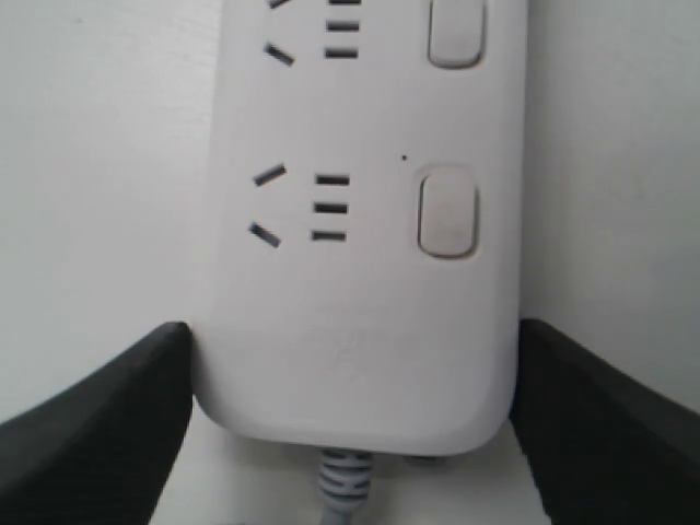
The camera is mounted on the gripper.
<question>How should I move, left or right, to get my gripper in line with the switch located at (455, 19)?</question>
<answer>Right</answer>
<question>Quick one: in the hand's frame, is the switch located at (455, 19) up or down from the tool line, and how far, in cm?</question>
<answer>7.5 centimeters up</answer>
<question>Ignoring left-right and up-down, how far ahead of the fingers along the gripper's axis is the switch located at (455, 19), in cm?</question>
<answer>Approx. 2.9 centimeters</answer>
